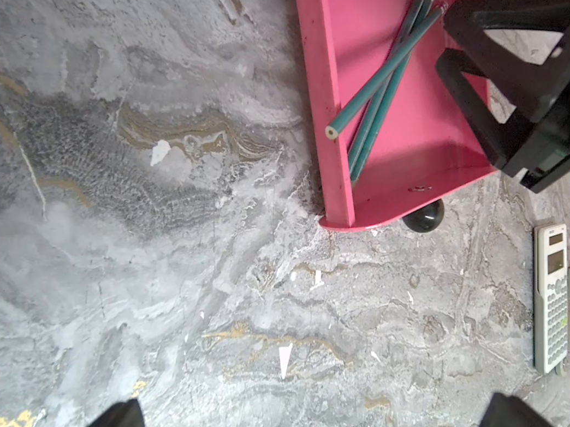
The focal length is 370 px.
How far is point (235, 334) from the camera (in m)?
0.199
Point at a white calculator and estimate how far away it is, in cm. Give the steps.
Position in the image: (551, 236)
Edges: (551, 224), (551, 368)
Size in the image = 368 - 224 = 144 px
True size ~ 16.8 cm
Distance from the camera = focal length * true size / size in the image = 370 * 16.8 / 144 = 43.2 cm
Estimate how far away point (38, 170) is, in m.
0.144
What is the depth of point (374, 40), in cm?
24.2
